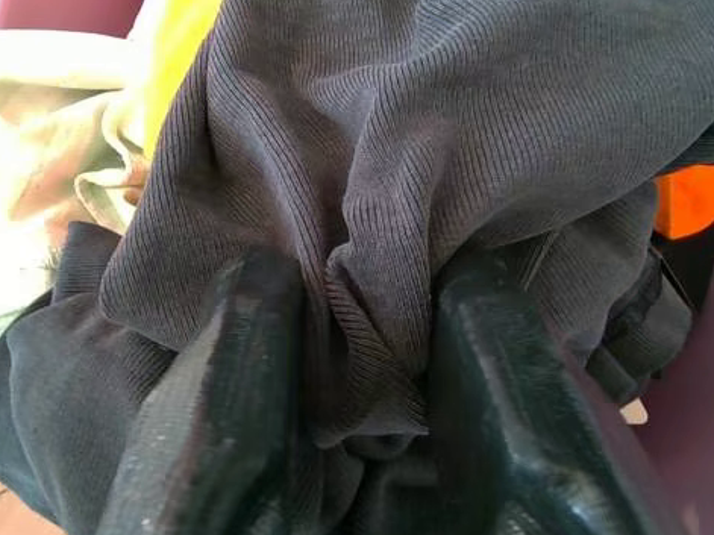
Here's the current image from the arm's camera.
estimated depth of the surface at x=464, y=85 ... 9 cm
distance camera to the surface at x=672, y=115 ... 10 cm
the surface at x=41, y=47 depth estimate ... 20 cm
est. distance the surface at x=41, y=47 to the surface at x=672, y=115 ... 19 cm
